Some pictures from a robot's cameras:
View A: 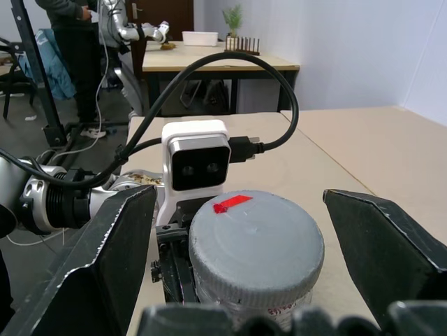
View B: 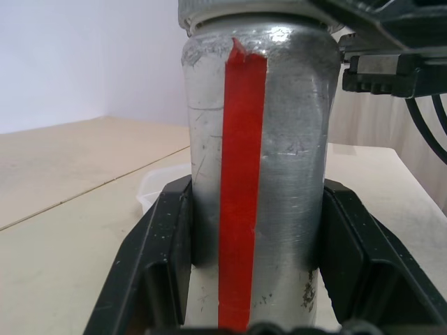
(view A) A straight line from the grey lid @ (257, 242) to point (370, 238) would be 3.4 cm long.
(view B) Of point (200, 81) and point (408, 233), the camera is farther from point (408, 233).
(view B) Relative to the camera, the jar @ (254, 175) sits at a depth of 6.7 cm.
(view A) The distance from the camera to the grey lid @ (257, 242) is 9.1 cm.
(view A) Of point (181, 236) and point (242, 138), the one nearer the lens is point (181, 236).
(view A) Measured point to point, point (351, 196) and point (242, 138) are 12.7 cm apart.
